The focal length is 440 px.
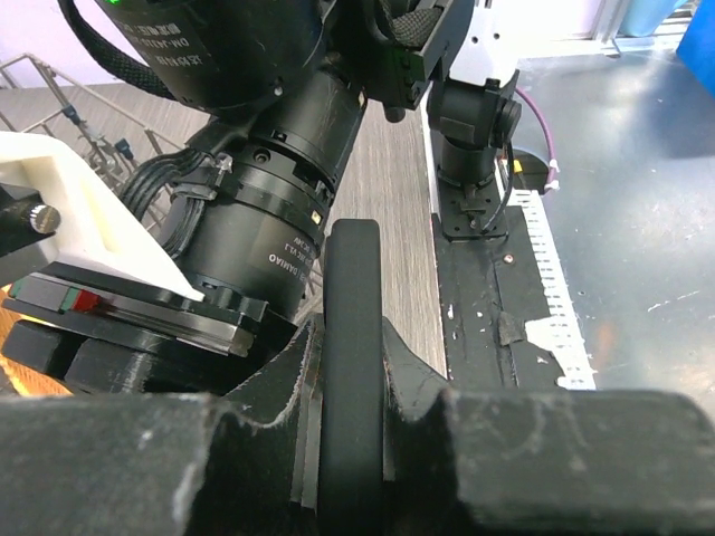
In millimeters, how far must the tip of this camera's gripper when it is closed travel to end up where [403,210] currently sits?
383

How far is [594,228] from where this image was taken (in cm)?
48.0

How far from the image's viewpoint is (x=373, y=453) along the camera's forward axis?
82 millimetres

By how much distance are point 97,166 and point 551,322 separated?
0.553m

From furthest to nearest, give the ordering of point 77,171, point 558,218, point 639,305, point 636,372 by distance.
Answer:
point 558,218 → point 639,305 → point 636,372 → point 77,171

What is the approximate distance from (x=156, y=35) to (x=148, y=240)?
0.053 meters

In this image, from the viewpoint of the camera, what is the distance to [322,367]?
9.3 centimetres

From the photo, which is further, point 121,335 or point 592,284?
point 592,284

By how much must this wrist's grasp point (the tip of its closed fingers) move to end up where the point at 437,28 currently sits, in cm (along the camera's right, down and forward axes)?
(3.4, -11.1, 1.8)

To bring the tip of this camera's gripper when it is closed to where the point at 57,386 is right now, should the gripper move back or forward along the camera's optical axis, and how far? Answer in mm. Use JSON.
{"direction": "forward", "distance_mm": 187}

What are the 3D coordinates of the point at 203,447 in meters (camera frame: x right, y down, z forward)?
(-0.013, 0.015, 0.036)

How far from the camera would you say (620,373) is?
0.388 metres

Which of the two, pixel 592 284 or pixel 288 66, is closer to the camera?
pixel 288 66

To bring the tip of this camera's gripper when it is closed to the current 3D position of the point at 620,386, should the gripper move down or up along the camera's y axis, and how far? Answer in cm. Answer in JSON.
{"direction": "down", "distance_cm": 8.4}

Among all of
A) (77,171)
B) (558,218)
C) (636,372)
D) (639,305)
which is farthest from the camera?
(558,218)

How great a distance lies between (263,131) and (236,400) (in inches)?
3.92

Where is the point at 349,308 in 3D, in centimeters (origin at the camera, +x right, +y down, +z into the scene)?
(-0.2, 0.9, 9.9)

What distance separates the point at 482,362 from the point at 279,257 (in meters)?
0.306

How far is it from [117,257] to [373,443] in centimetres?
6.8

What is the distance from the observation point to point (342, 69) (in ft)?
0.540

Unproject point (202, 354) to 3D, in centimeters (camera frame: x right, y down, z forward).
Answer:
(-4.1, 2.2, 11.6)

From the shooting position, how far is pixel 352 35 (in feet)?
0.548

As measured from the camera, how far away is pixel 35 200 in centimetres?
7.9

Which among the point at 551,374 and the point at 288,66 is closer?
the point at 288,66

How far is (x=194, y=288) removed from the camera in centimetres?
12.2

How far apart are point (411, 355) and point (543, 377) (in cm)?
33.0

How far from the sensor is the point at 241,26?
111 mm
